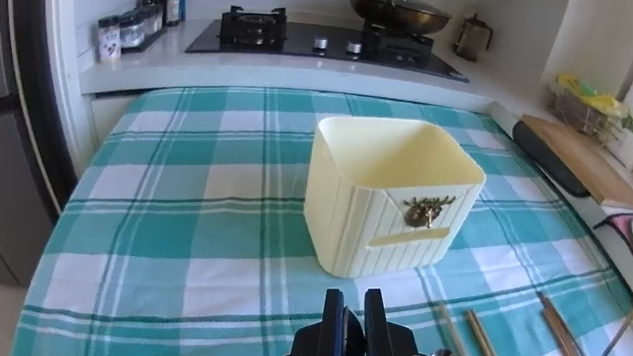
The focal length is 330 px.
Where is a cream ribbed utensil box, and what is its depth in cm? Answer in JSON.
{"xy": [393, 190], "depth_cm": 26.9}
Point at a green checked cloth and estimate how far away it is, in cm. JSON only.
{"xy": [180, 269], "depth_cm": 30.5}
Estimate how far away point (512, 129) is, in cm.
70.7
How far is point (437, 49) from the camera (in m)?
1.113
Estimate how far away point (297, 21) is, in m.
1.027
